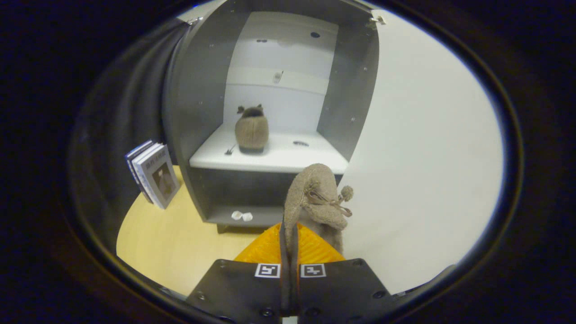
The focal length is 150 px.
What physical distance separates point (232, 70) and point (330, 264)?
1.782 feet

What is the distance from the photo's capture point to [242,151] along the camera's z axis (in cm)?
30.8

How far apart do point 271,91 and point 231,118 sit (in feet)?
0.551

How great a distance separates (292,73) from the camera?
386 mm

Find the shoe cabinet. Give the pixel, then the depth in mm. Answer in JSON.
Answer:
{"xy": [198, 112], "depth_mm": 244}

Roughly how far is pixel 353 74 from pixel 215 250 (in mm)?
683

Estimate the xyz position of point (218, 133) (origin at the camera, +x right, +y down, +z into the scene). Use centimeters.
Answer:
(-20.4, -10.8, 36.2)

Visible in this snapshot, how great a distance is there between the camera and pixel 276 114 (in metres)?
0.467

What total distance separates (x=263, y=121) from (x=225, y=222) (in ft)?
0.997

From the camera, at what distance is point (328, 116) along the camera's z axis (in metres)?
0.431

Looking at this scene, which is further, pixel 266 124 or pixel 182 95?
pixel 266 124

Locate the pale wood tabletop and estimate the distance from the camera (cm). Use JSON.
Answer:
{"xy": [180, 243], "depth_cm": 29.9}

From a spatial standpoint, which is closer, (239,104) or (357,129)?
(357,129)

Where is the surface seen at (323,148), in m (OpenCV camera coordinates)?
(0.086, -0.062, 0.396)

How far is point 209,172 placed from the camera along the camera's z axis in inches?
13.57

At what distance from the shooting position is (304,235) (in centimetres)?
11.7

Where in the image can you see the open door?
(428,148)

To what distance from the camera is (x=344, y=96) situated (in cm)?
34.0

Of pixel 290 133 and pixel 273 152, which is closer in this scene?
pixel 273 152

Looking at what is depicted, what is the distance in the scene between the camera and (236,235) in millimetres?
395

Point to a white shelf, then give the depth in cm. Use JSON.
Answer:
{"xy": [274, 157], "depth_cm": 31.8}
